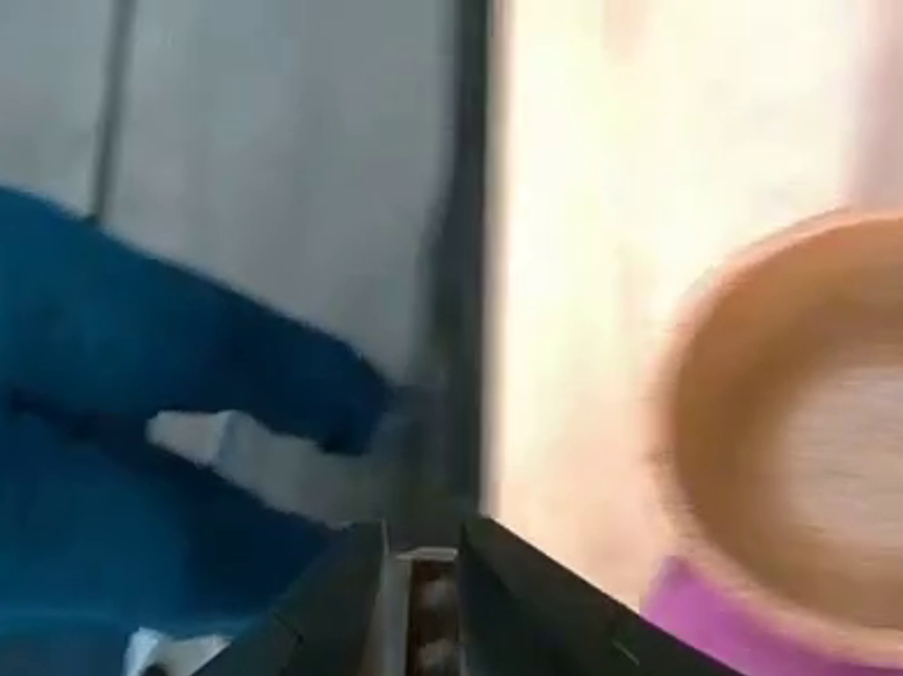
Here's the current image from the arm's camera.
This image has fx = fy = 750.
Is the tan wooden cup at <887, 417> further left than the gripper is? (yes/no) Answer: No.
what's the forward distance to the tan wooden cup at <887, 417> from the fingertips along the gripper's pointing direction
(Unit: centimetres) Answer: 8
